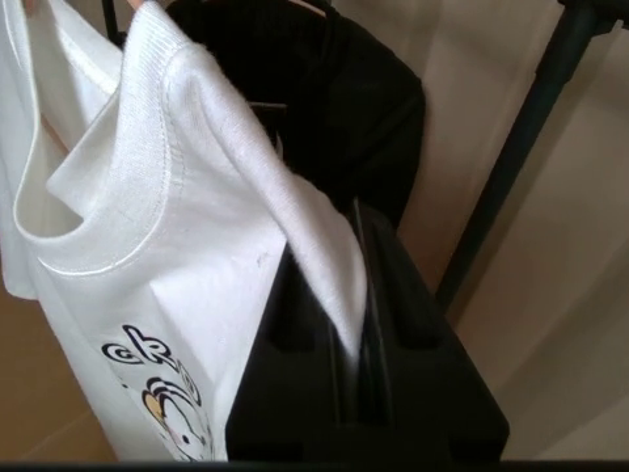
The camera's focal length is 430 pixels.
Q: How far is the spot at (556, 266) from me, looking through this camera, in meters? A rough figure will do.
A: roughly 0.61 meters
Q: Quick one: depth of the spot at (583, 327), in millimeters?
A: roughly 619 millimeters
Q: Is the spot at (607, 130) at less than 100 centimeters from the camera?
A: yep
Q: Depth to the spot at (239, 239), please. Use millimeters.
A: roughly 130 millimeters
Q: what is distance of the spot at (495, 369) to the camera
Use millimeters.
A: roughly 775 millimeters
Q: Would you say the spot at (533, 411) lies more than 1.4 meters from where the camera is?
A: nope
